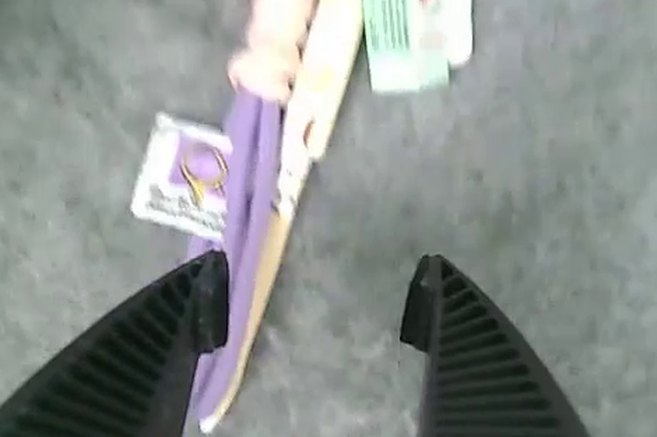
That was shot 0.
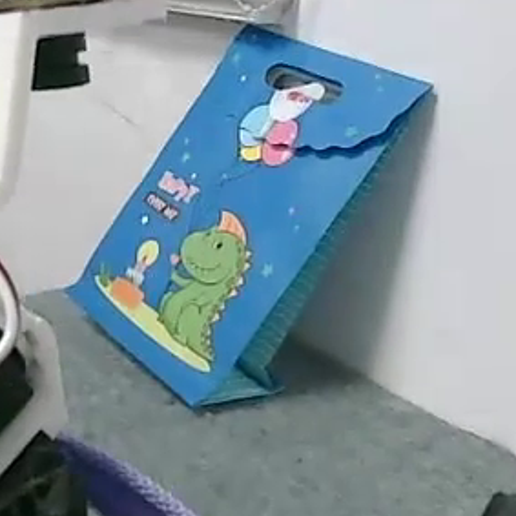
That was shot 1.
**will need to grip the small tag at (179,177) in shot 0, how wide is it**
2.3 centimeters

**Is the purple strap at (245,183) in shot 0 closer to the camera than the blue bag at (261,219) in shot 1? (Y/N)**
Y

